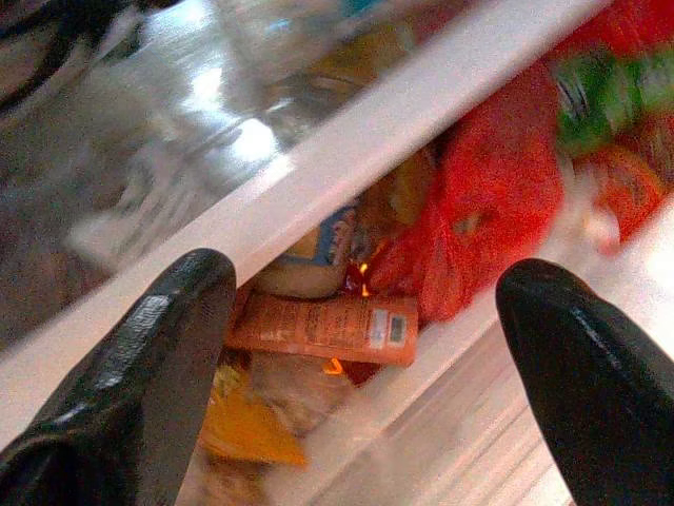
[request] Give me the depth of the orange packet at column 325, row 328. Use a full sentence.
[reply] The orange packet at column 325, row 328 lies at roughly 283 millimeters from the camera.
[request] How far are the orange packet at column 325, row 328 and the white shelf rail at column 348, row 157 from each other? Use a full sentence.
[reply] Taking depth into account, the orange packet at column 325, row 328 and the white shelf rail at column 348, row 157 are 164 millimeters apart.
[request] Camera distance of the white shelf rail at column 348, row 157? Use a full sentence.
[reply] From where the picture was taken, the white shelf rail at column 348, row 157 is about 142 millimeters away.
[request] Report the point-to-point distance between the red bag at column 496, row 211 and the spot at column 625, row 196. Use a full sentence.
[reply] A straight line from the red bag at column 496, row 211 to the spot at column 625, row 196 would be 107 millimeters long.
